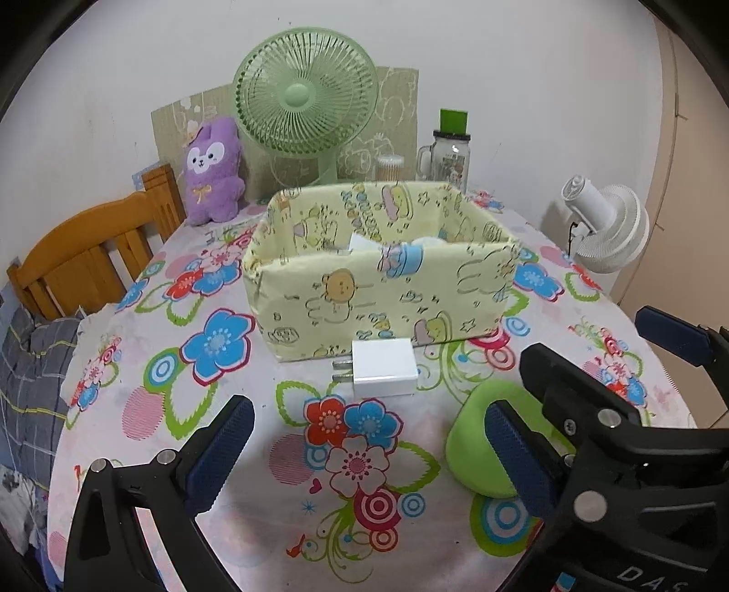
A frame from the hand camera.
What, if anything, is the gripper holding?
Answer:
The gripper isn't holding anything.
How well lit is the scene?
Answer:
Brightly and fairly evenly lit
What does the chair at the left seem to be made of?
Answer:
Brown wood
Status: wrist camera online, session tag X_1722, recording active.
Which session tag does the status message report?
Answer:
The session tag is X_1722.
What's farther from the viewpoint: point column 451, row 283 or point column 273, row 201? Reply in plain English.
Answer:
Between point column 273, row 201 and point column 451, row 283, the one that lies farther from the camera is point column 273, row 201.
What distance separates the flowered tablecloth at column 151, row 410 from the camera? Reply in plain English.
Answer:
The distance between the lens and the flowered tablecloth at column 151, row 410 is 18.7cm.
